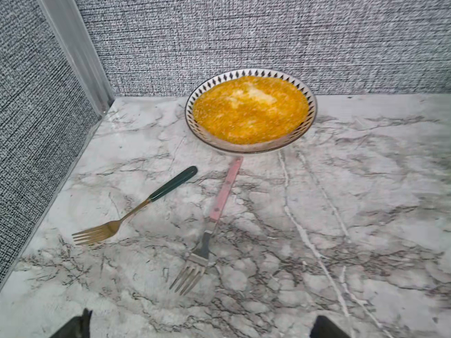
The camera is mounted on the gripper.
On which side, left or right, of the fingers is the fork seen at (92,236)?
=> Left
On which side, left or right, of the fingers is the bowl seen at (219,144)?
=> Right
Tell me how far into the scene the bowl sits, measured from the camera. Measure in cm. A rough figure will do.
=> 35 centimetres
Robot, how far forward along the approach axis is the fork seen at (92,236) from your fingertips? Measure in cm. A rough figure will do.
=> 19 centimetres
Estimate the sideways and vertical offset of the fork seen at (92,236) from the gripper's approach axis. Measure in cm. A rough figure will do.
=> Left: 14 centimetres and down: 10 centimetres
